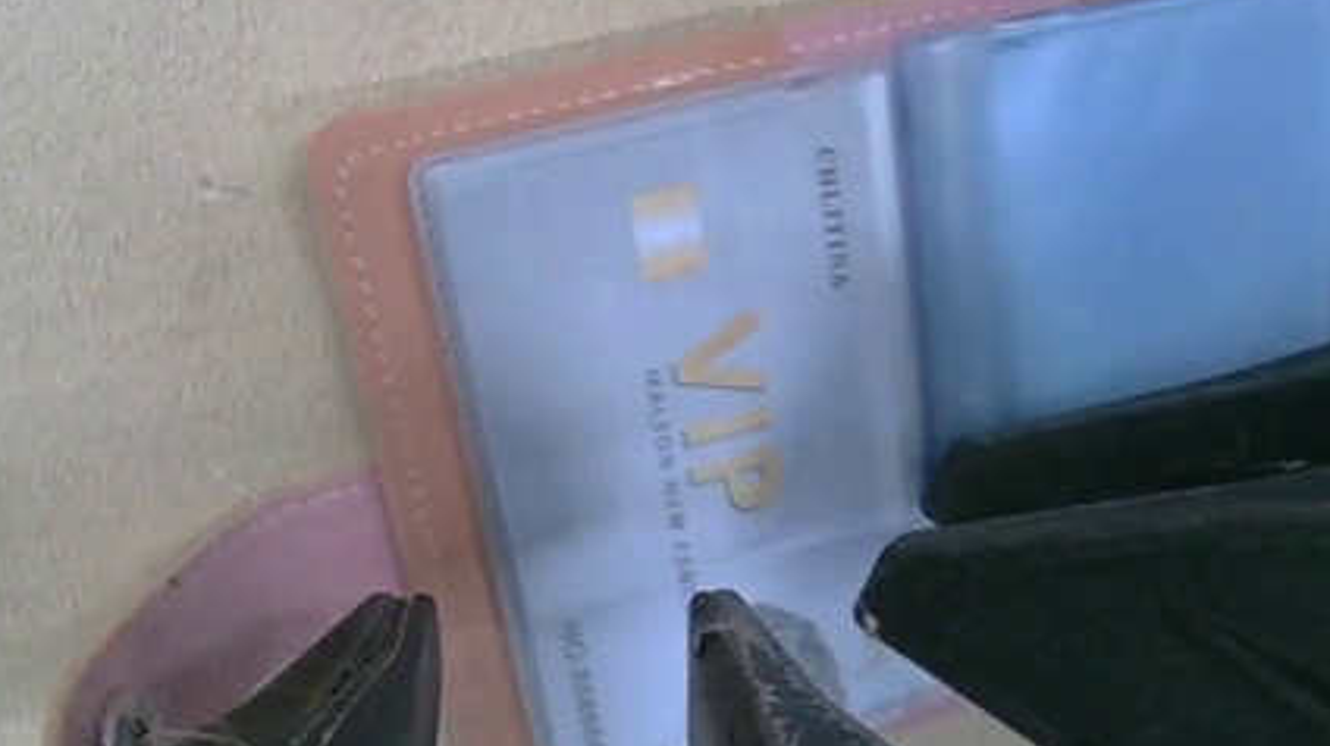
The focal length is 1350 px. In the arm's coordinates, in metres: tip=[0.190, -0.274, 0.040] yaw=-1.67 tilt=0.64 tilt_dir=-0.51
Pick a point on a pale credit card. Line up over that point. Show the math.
Pale credit card: pixel (660, 415)
Where the gripper would land: (503, 533)
Gap right in the image ≈ 0.021 m
Gap up in the image ≈ 0.015 m
Image right, in the arm's axes = (cos(yaw), sin(yaw)) = (cos(-1.67), sin(-1.67)) = (-0.099, -0.995)
Image up, in the arm's axes = (-sin(yaw), cos(yaw)) = (0.995, -0.099)
Move = gap right · image right + gap up · image up = 0.021 · (-0.099, -0.995) + 0.015 · (0.995, -0.099) = (0.013, -0.022) m
New position = tip + move = (0.190, -0.274) + (0.013, -0.022) = (0.203, -0.296) m
Length of the move = √(0.013² + (-0.022)²) = 0.026 m
Lined up before the move (within 0.02 m)? 0.026 ≥ 0.02, so no
